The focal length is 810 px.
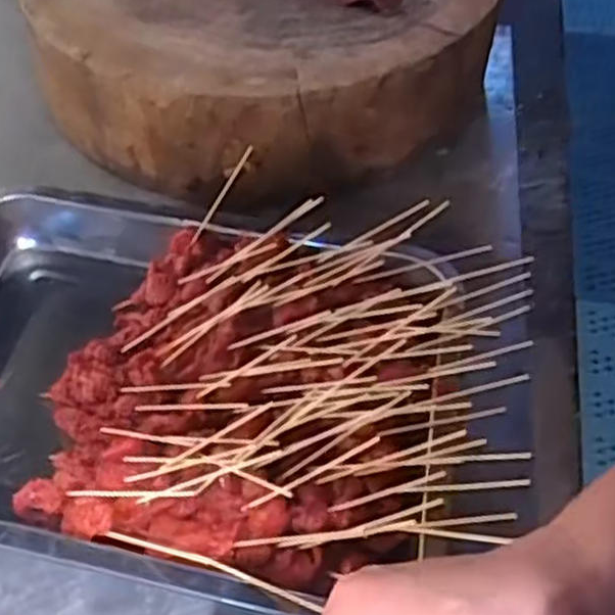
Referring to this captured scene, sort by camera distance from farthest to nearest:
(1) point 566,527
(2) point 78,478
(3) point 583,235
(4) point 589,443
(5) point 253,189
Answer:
(3) point 583,235 → (4) point 589,443 → (5) point 253,189 → (2) point 78,478 → (1) point 566,527

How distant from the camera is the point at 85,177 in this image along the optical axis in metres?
0.695

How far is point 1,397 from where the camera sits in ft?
1.689

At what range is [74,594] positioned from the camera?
441 millimetres

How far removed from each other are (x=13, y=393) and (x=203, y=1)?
330 mm

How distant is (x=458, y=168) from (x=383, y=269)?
171mm

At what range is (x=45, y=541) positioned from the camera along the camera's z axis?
0.414m

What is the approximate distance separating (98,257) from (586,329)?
43.91 inches

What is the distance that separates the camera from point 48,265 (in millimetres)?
595

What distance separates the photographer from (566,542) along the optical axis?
0.288 meters

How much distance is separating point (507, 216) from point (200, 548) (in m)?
0.390

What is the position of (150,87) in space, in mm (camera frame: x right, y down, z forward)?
(-111, -156, 564)

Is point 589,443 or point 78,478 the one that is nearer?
point 78,478

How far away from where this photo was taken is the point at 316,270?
1.772ft

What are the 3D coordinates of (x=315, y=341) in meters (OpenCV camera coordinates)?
(0.004, 0.021, 0.511)

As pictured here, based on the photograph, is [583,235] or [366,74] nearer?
[366,74]

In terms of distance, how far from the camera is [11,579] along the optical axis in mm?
442

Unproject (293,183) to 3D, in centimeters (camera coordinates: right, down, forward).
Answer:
(-1.1, -9.7, 63.3)

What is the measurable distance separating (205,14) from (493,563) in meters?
0.473

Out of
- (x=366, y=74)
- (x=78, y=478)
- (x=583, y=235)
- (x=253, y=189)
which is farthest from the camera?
(x=583, y=235)

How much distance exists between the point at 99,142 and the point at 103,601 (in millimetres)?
351

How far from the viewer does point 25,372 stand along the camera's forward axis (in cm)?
52.7

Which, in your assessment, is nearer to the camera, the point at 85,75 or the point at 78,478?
the point at 78,478
